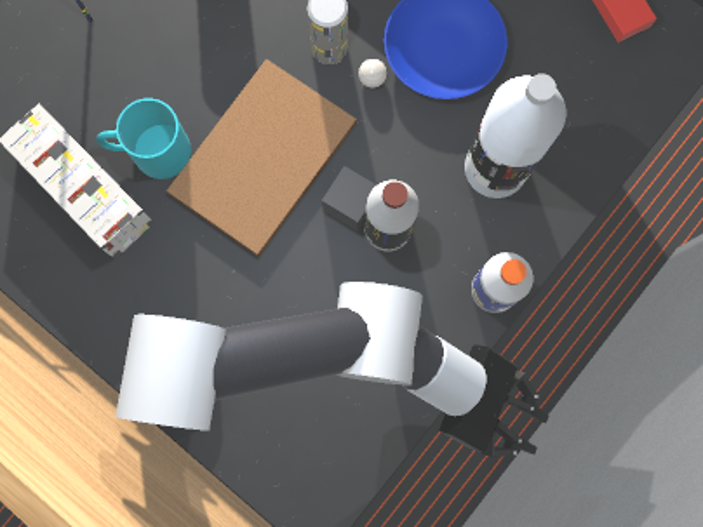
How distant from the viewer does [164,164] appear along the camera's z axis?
4.058ft

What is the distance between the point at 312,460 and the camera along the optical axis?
1.230 m

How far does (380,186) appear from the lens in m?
1.145

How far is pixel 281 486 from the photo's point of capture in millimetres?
1224

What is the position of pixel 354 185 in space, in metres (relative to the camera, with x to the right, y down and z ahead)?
(0.003, -0.105, 1.238)

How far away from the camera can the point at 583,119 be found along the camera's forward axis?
1316mm

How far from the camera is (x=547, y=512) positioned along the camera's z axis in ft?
4.853

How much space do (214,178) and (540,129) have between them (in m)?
0.465

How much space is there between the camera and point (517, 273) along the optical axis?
1.123m

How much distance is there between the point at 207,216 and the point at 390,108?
30.2cm

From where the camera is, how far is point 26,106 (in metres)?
1.315

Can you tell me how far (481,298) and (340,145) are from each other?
0.966 ft

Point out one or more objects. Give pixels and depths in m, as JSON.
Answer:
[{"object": "box", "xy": [261, 157], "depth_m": 1.282}, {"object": "bottle", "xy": [390, 214], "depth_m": 1.125}, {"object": "bowl", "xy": [446, 40], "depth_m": 1.332}]

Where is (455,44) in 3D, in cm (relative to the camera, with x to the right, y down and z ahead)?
(14.9, -31.6, 133.1)

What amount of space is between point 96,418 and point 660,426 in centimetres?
74.5
